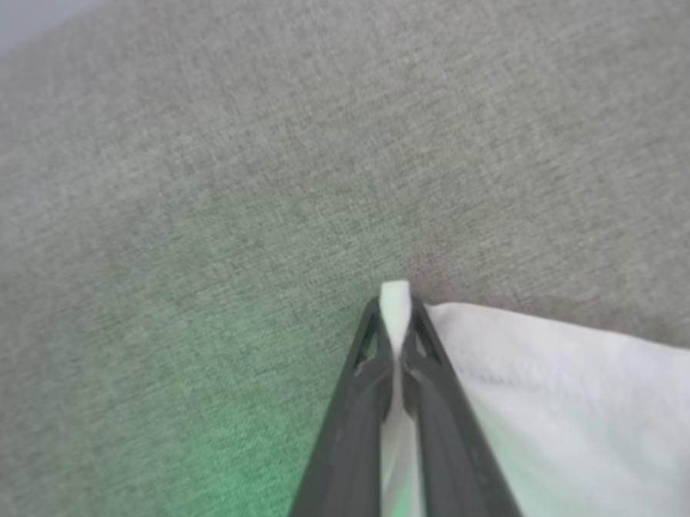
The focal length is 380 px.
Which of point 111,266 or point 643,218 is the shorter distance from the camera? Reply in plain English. Looking at point 111,266 and point 643,218, what sits nearer the lens is point 643,218.
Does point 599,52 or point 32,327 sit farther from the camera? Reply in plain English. In terms of distance to the camera, between point 599,52 and point 32,327 the larger belongs to point 32,327.
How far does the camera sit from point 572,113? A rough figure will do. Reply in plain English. The estimated depth of point 572,113 from the camera is 89 mm.
